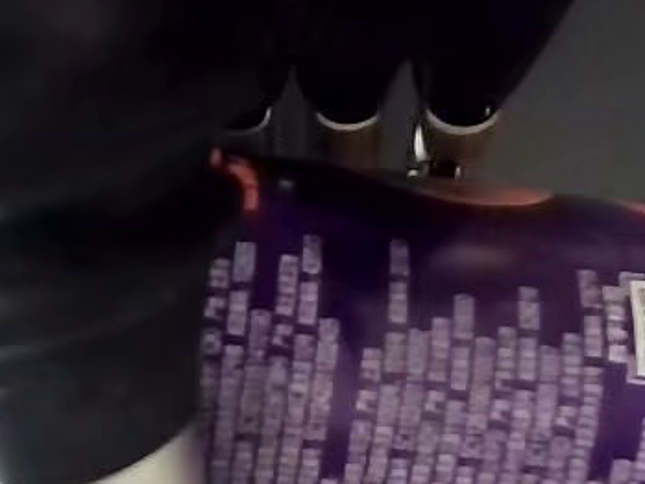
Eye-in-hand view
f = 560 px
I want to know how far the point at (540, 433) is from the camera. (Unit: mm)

81

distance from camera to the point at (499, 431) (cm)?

8

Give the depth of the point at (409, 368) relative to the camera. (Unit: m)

0.08

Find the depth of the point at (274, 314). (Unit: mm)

78

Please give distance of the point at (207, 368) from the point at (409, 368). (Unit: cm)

3

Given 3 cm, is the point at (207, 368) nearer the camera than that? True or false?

False.

